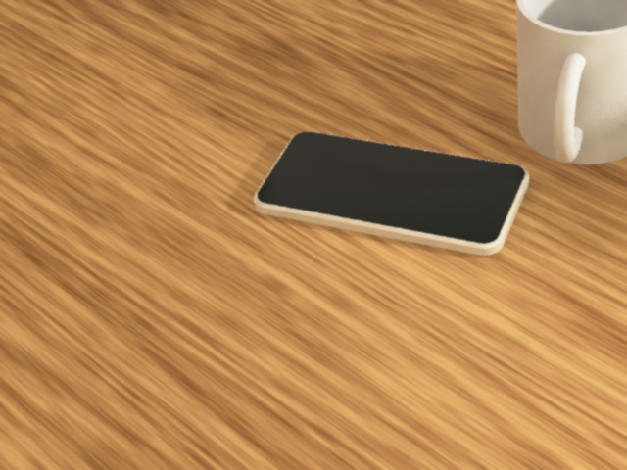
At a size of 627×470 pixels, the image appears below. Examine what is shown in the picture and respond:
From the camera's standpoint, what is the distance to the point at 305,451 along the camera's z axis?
0.56 meters

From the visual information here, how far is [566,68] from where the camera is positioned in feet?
2.06

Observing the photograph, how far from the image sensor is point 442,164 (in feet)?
2.26

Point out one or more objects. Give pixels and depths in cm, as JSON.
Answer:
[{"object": "mug", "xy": [574, 73], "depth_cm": 62.5}]

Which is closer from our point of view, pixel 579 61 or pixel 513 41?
pixel 579 61

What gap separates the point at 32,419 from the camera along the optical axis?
0.60 meters

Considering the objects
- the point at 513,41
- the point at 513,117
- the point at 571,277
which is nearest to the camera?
the point at 571,277

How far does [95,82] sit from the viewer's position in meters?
0.81

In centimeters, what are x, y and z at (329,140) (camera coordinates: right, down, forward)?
(0.9, -5.5, 71.7)

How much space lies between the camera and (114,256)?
2.228ft

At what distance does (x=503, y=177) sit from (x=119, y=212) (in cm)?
21.8

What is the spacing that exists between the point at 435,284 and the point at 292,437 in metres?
0.12

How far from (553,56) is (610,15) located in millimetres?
76

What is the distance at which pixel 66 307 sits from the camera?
654 millimetres

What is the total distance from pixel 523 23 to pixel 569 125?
2.57 inches

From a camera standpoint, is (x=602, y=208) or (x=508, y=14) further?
(x=508, y=14)

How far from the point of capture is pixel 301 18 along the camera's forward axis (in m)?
0.83

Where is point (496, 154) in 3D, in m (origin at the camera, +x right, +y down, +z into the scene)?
(0.104, -0.046, 0.702)
